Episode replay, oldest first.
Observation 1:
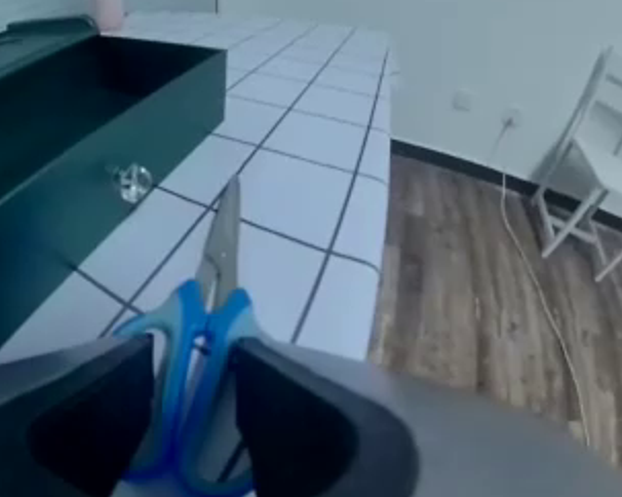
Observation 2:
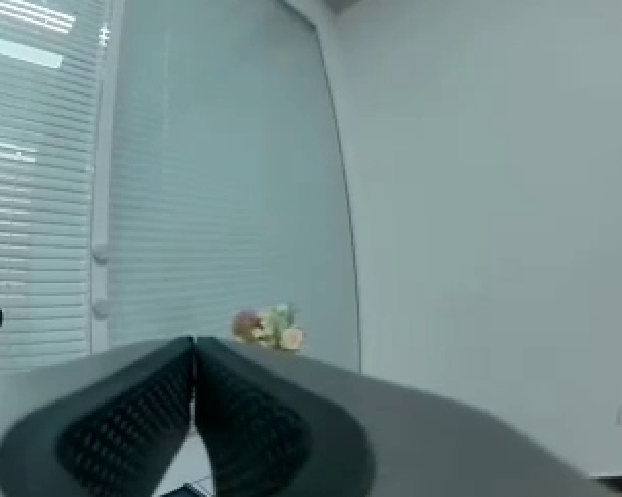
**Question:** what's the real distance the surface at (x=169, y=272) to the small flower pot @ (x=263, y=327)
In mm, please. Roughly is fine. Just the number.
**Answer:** 261

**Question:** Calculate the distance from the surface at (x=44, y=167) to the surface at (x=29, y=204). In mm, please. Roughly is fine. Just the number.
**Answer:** 80

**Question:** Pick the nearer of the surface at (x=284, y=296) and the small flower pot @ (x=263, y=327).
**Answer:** small flower pot @ (x=263, y=327)

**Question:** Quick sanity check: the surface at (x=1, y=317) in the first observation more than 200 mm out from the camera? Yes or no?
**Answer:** no

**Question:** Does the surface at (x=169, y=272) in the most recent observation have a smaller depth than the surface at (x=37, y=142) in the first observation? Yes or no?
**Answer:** no

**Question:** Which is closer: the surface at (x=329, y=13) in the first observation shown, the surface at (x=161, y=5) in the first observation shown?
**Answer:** surface at (x=161, y=5) in the first observation shown

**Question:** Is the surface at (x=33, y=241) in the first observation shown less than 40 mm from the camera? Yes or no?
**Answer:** no

